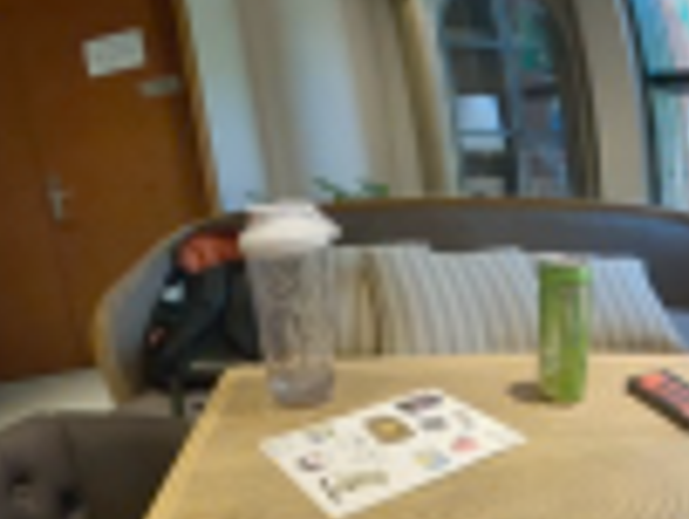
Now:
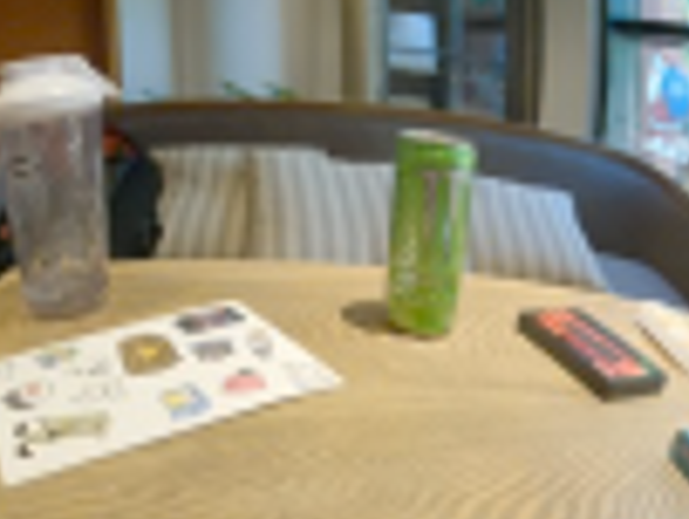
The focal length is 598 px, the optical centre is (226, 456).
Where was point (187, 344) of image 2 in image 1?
[414, 421]
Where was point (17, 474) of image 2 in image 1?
[338, 511]
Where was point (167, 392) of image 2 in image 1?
[416, 454]
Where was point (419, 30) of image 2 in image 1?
[485, 112]
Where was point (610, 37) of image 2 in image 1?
[651, 92]
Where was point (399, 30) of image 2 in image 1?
[466, 114]
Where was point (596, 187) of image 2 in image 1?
[661, 249]
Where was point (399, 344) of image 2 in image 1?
[552, 412]
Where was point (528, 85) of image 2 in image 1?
[587, 151]
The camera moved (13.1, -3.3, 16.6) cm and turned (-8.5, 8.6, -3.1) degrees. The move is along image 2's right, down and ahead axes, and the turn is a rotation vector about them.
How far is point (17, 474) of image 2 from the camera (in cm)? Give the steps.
In image 1: (338, 511)
Lens distortion: too large to triangulate
Depth by eye ~ 31.4 cm
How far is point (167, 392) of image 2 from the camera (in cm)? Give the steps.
In image 1: (416, 454)
Lens distortion: too large to triangulate
Depth by eye ~ 37.5 cm
